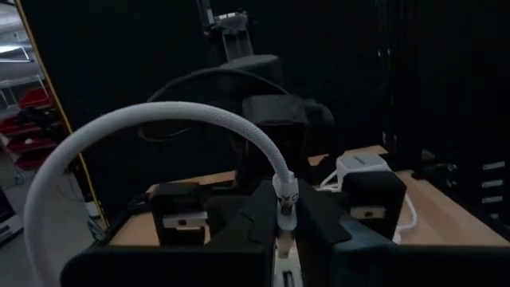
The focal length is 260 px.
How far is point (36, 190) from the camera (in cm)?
7.1
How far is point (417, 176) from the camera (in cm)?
58.1
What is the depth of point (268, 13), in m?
1.09
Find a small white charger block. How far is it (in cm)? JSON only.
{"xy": [363, 162], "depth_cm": 38.1}
